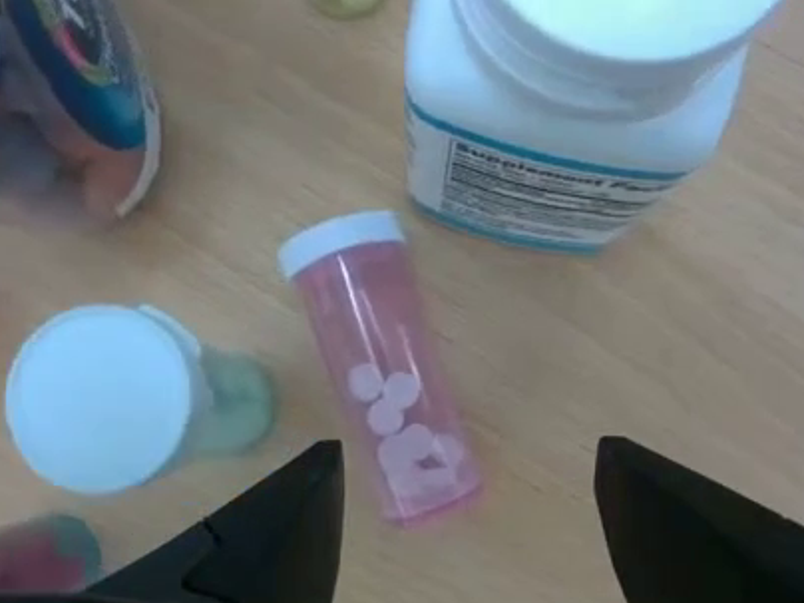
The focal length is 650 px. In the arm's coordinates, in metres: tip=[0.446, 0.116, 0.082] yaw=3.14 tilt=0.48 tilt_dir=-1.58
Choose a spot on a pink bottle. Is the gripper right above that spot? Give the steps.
Pink bottle: at (381, 399)
Spot straight below the gripper: (457, 463)
Gap right in the image ≈ -0.016 m
Gap up in the image ≈ 0.014 m
Image right, in the arm's axes = (cos(yaw), sin(yaw)) = (cos(3.14), sin(3.14)) = (-1.000, 0.002)
Image up, in the arm's axes = (-sin(yaw), cos(yaw)) = (-0.002, -1.000)
Move = gap right · image right + gap up · image up = -0.016 · (-1.000, 0.002) + 0.014 · (-0.002, -1.000) = (0.016, -0.014) m
Goal = tip + move = (0.446, 0.116) + (0.016, -0.014) = (0.462, 0.102) m
Length of the move = √(0.016² + (-0.014)²) = 0.021 m
Lined up (within 0.02 m)? 0.021 ≥ 0.02, so no
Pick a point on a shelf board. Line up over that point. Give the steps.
Shelf board: at (803, 291)
Spot straight below the gripper: (457, 463)
Gap right in the image ≈ 0.082 m
Gap up in the image ≈ 0.039 m
Image right, in the arm's axes = (cos(yaw), sin(yaw)) = (cos(3.14), sin(3.14)) = (-1.000, 0.002)
Image up, in the arm's axes = (-sin(yaw), cos(yaw)) = (-0.002, -1.000)
Move = gap right · image right + gap up · image up = 0.082 · (-1.000, 0.002) + 0.039 · (-0.002, -1.000) = (-0.082, -0.039) m
Goal = tip + move = (0.446, 0.116) + (-0.082, -0.039) = (0.364, 0.077) m
Length of the move = √((-0.082)² + (-0.039)²) = 0.091 m
Lined up before the move (within 0.02 m)? 0.091 ≥ 0.02, so no
